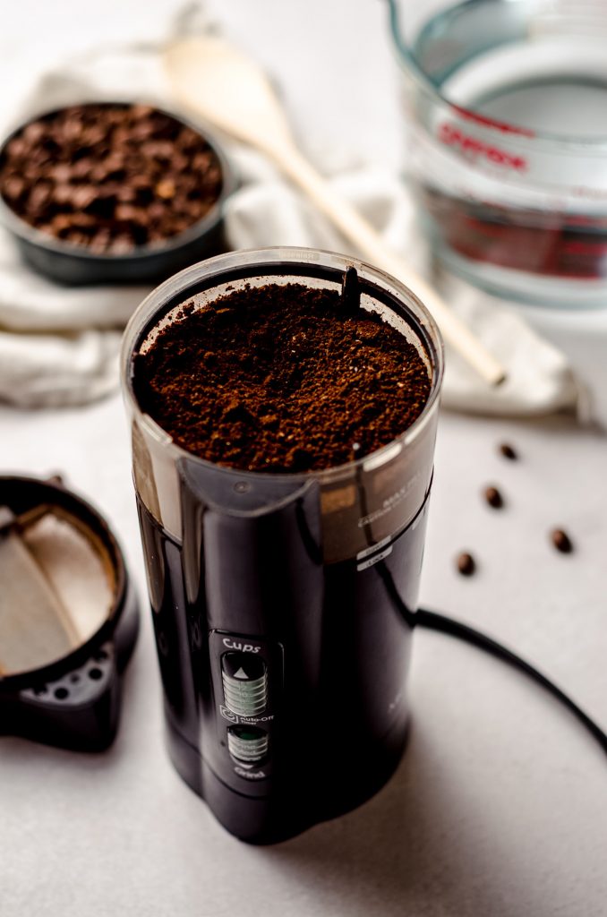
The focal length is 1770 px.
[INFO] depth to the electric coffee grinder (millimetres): 542
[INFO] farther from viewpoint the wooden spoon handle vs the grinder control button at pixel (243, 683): wooden spoon handle
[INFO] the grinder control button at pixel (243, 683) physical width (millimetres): 14
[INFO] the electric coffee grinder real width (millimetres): 85
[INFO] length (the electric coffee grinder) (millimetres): 188
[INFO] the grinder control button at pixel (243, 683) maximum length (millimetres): 21
